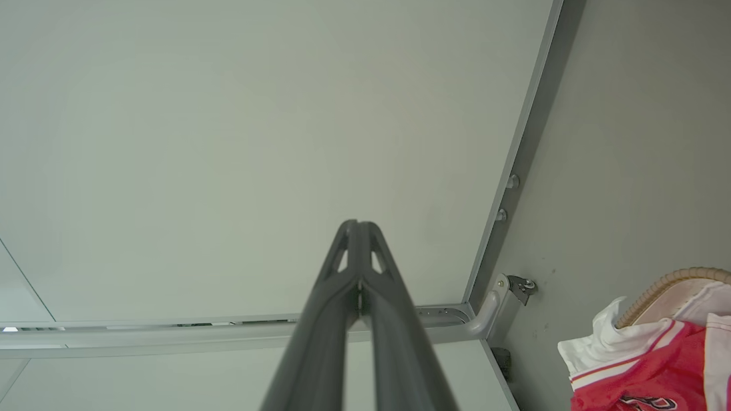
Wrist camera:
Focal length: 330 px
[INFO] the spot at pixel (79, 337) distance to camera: 73 centimetres
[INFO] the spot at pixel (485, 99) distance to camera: 67 centimetres
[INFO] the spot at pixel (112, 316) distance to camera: 82 centimetres
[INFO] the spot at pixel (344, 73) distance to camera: 61 centimetres
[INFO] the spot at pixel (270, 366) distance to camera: 75 centimetres
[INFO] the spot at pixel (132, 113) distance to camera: 59 centimetres
